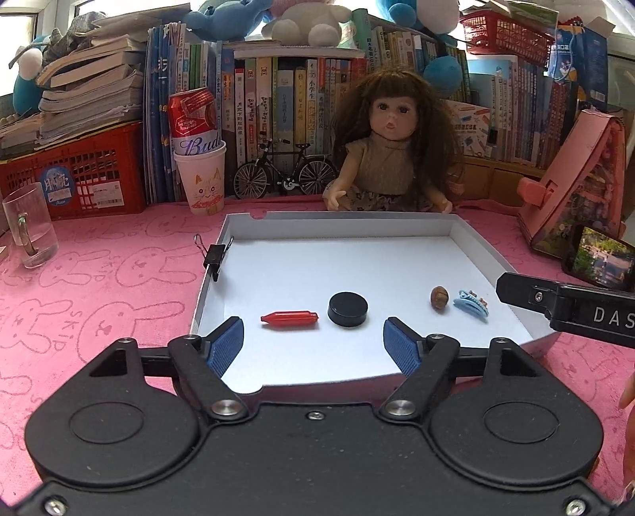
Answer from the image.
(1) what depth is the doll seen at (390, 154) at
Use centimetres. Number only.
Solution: 39.0
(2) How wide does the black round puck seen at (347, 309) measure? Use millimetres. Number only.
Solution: 33
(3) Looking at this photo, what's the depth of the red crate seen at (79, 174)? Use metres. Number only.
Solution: 0.374
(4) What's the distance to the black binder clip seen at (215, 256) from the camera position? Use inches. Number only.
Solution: 10.2
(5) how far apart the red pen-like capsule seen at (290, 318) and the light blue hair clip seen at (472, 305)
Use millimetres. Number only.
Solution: 171
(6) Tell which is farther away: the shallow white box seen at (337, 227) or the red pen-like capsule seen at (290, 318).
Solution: shallow white box
